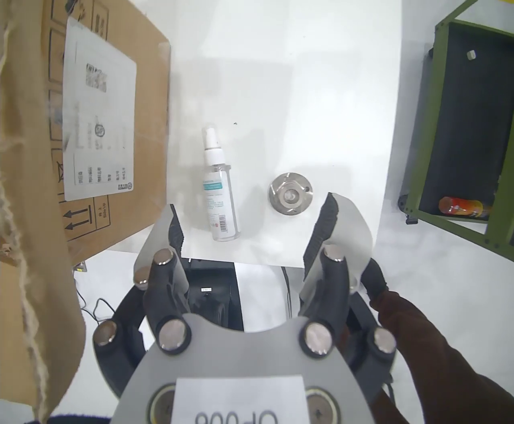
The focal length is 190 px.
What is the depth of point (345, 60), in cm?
21.1
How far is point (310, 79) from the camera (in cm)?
22.2
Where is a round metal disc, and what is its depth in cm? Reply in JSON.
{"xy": [290, 194], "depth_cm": 24.0}
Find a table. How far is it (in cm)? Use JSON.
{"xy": [301, 80], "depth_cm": 22.3}
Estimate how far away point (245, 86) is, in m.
0.234
